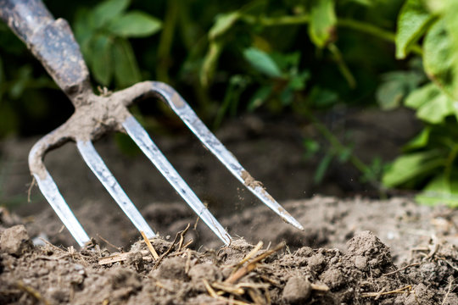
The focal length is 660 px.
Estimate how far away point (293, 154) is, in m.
1.205
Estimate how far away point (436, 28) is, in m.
0.777
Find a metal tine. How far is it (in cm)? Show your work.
Pixel: (220, 150)
Edges: (153, 82), (298, 228)
Span in the image = sqrt((298 - 153)^2 + (228 - 82)^2) = 206 px
True span: about 23.4 cm
Depth = focal length * true span / span in the image = 660 * 23.4 / 206 = 75.0 cm
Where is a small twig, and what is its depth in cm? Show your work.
Pixel: (251, 265)
Edges: (226, 282), (283, 243)
Span in the image = sqrt((283 - 226)^2 + (282 - 243)^2) = 69 px
True span: about 6.3 cm
Depth = focal length * true span / span in the image = 660 * 6.3 / 69 = 60.3 cm
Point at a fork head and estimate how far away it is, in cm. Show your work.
Pixel: (123, 122)
Edges: (44, 137), (301, 226)
Span in the image = sqrt((301 - 44)^2 + (226 - 137)^2) = 272 px
True span: about 31.9 cm
Depth = focal length * true span / span in the image = 660 * 31.9 / 272 = 77.4 cm
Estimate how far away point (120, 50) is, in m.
1.001
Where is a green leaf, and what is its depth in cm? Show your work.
Pixel: (410, 168)
Edges: (382, 180), (438, 158)
Span in the image = sqrt((438 - 382)^2 + (180 - 158)^2) = 60 px
True span: about 9.0 cm
Depth = focal length * true span / span in the image = 660 * 9.0 / 60 = 99.0 cm
